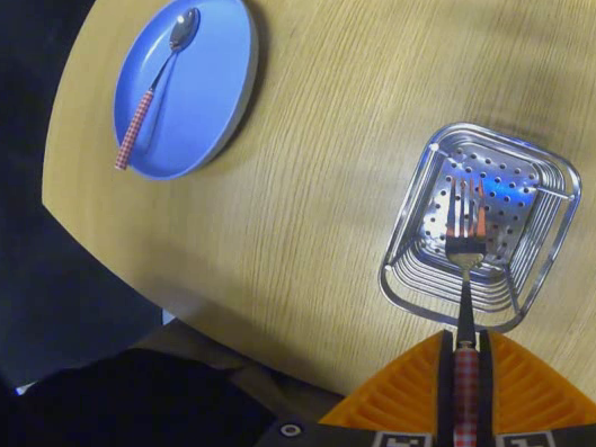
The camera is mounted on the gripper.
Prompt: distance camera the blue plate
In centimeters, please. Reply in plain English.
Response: The depth is 32.1 cm.

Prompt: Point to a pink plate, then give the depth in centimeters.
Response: I can't see the pink plate here.

